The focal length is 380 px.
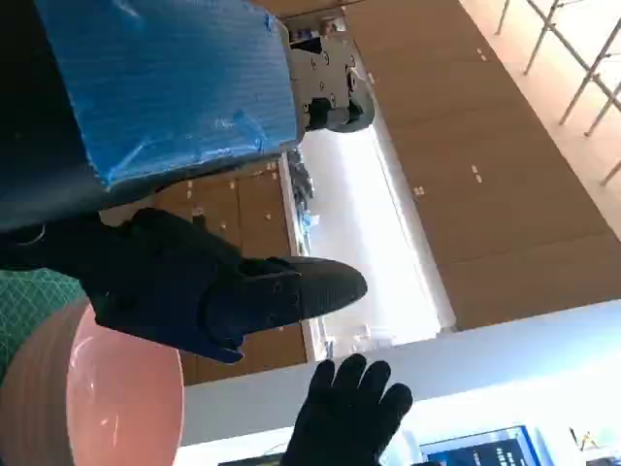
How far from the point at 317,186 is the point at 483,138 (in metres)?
1.084

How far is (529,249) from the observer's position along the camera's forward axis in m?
1.901

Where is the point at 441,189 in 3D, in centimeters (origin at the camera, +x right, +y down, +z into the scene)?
(75.4, -25.9, 216.1)

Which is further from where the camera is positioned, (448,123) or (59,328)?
(448,123)

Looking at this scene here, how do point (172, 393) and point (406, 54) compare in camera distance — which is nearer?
point (172, 393)

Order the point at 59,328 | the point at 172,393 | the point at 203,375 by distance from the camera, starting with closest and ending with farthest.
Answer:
the point at 59,328
the point at 172,393
the point at 203,375

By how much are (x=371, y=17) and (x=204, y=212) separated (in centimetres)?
218.3

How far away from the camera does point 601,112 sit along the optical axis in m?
2.595

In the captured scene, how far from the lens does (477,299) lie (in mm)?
1811

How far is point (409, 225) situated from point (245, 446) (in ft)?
4.899

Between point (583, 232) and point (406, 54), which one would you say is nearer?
point (583, 232)

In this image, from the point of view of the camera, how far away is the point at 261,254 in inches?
80.65

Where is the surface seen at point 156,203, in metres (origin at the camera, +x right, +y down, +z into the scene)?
(-0.931, -0.196, 2.319)

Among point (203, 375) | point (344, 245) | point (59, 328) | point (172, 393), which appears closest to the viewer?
point (59, 328)

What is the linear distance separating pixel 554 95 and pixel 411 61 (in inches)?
43.23

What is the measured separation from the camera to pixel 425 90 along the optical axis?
2594 millimetres

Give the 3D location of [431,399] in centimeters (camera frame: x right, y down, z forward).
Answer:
(31.9, 42.9, 99.0)

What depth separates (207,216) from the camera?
7.250ft

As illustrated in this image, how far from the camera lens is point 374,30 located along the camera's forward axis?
3.019m

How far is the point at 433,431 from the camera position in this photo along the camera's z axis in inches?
46.08

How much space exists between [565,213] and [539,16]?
6.734 feet

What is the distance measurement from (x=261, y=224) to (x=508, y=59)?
2472 millimetres

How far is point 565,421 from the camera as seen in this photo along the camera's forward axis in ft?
4.172
